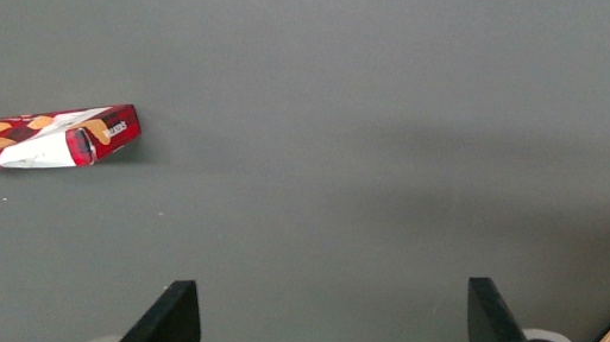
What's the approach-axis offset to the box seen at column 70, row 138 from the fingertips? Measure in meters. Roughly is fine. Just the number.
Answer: 0.32
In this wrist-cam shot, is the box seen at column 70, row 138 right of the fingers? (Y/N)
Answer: N
